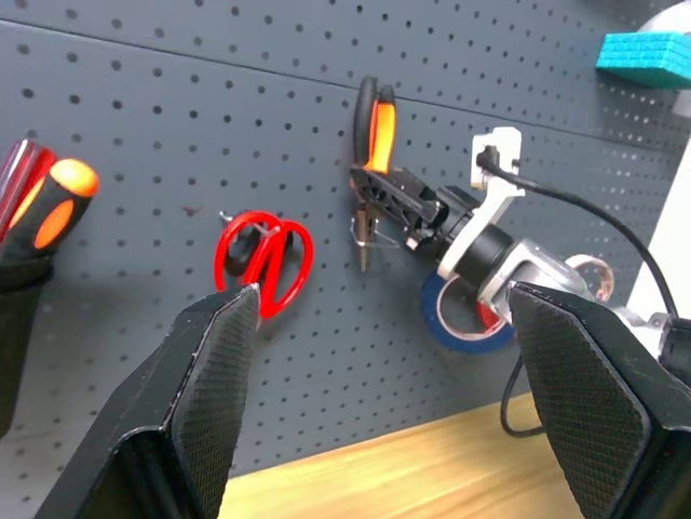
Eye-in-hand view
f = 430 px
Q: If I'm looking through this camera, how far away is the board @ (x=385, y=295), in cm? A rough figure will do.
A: 46
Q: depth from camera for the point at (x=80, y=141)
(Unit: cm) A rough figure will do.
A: 29
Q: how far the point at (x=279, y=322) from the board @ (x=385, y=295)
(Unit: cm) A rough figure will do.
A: 12
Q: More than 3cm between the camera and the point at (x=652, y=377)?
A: yes
